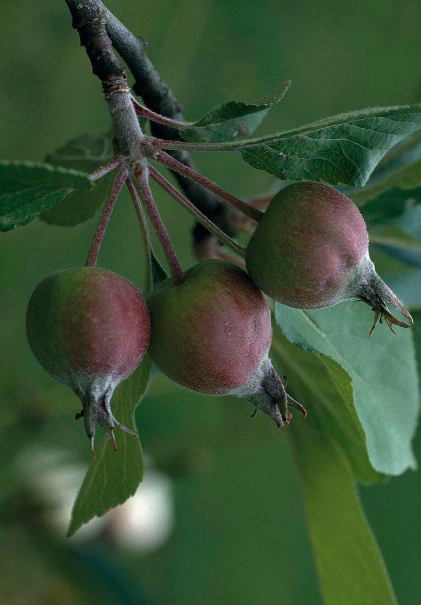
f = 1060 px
A straight line from the green leaf at pixel (113,464) to the fruit cluster at pixel (208,309) would be 5.0cm long.
From the camera's viewpoint, the closer of the green leaf at pixel (113,464) and the fruit cluster at pixel (208,309) is the fruit cluster.
Along the camera's viewing axis, the reddish stem at pixel (157,224) is 18.6cm out.
The overall length of the reddish stem at pixel (157,224) works out to 2.1cm.
